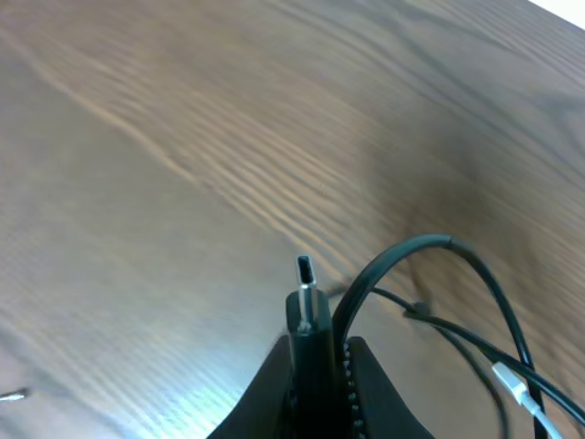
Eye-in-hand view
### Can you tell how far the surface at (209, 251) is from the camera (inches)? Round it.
14

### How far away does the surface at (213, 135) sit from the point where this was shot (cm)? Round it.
38

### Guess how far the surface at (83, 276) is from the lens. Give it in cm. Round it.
35

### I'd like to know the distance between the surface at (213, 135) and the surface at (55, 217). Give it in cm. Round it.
16

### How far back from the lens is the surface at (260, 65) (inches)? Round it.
15

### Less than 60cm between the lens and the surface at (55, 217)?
yes

